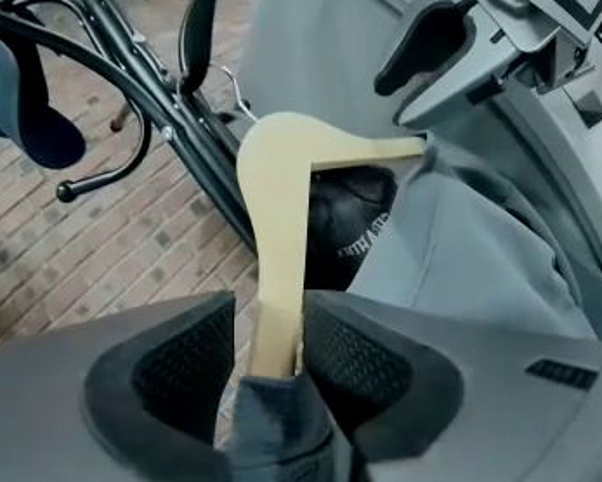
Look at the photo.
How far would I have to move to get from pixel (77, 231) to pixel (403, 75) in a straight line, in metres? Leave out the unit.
0.722

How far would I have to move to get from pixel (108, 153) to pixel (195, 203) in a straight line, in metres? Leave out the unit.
0.283

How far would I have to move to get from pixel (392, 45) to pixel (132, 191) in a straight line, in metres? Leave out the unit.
0.663

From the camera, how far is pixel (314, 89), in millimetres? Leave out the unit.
407

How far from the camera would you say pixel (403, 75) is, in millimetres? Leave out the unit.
181

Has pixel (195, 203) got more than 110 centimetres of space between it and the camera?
no

